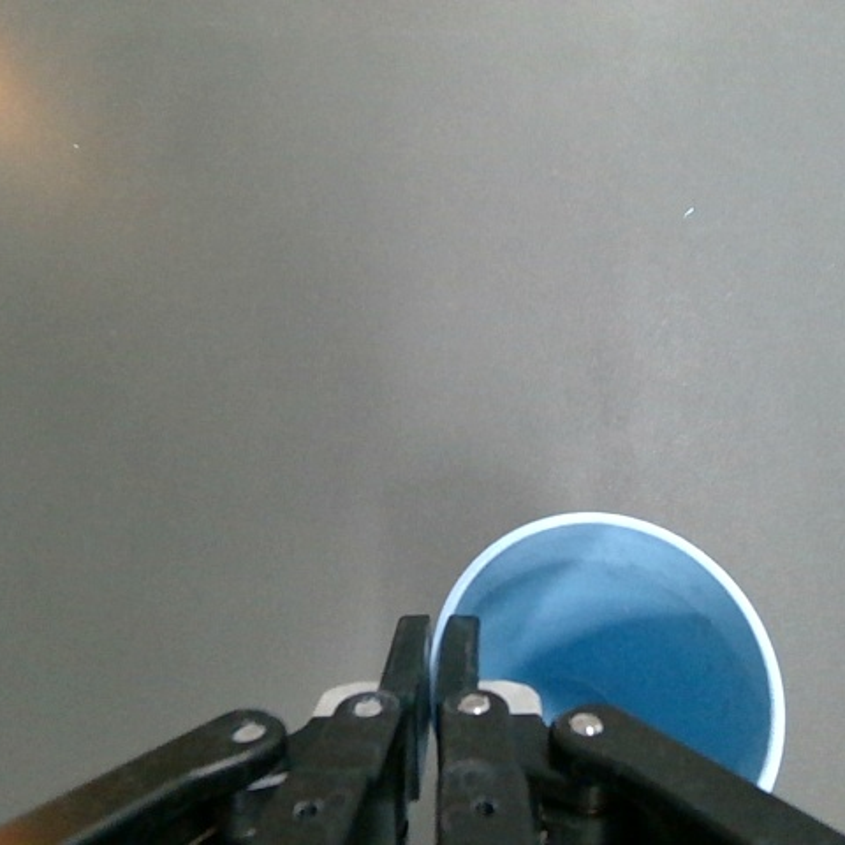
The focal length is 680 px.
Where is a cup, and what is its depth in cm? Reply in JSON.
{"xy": [597, 608], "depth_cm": 19.3}
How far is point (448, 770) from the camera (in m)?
0.094
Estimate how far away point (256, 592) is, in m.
0.286
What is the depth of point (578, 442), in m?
0.313
